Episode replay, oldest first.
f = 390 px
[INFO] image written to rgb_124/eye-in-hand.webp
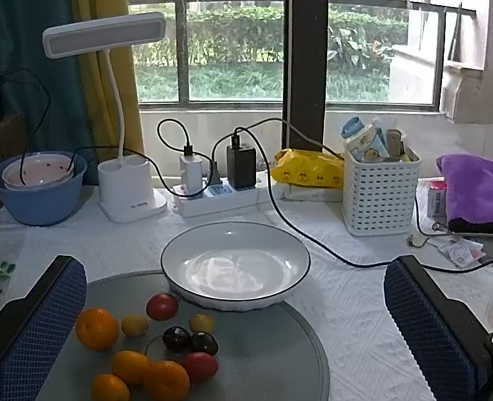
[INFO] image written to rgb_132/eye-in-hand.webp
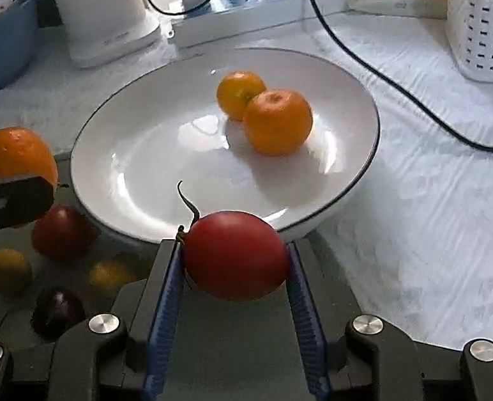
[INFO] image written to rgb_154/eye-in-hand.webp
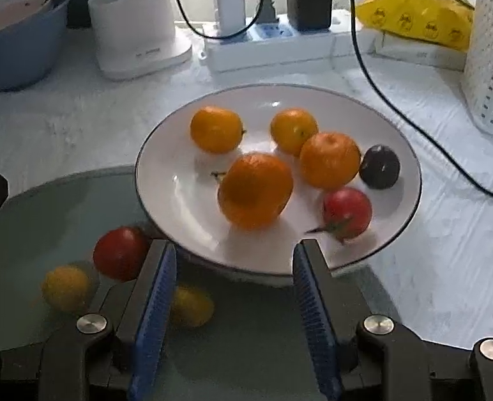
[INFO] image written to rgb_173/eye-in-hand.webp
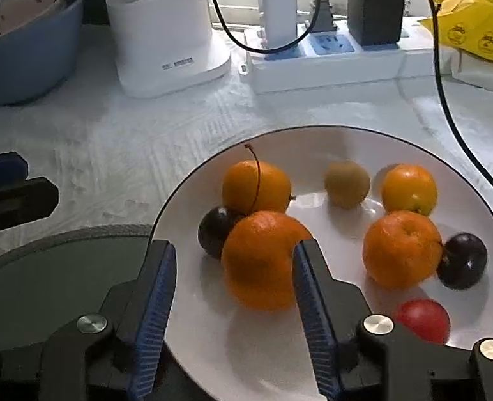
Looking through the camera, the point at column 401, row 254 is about 16.8 centimetres away.
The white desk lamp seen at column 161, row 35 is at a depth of 32.3 centimetres.
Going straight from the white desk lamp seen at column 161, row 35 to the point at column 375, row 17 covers 18.6 centimetres.
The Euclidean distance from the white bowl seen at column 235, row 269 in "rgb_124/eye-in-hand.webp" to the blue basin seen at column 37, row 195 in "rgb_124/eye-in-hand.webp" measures 30.2 centimetres.
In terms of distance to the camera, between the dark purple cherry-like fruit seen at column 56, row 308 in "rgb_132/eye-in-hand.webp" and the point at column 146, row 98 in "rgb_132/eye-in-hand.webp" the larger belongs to the point at column 146, row 98 in "rgb_132/eye-in-hand.webp".
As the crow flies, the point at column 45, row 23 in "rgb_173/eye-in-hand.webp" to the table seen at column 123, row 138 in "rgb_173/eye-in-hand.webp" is 11.7 centimetres.
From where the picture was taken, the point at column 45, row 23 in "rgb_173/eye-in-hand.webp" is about 26.2 centimetres away.
